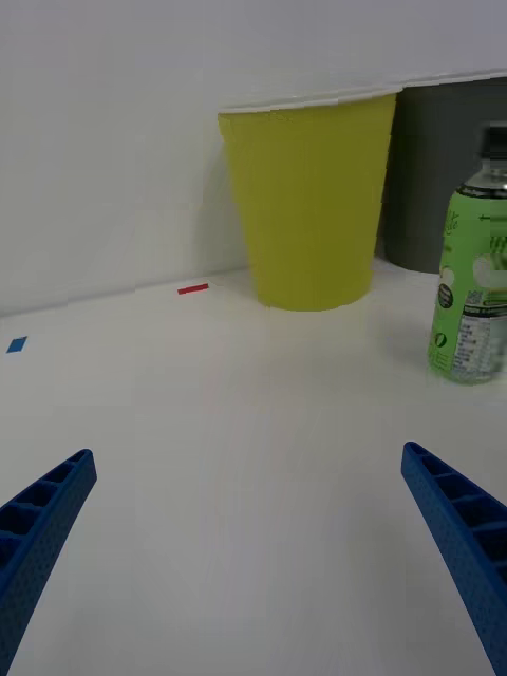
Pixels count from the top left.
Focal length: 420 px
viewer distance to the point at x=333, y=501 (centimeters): 27.8
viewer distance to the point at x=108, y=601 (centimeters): 23.6
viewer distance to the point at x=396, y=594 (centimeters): 21.8
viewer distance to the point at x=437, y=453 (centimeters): 30.2
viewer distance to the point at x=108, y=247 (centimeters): 59.8
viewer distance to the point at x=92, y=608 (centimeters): 23.3
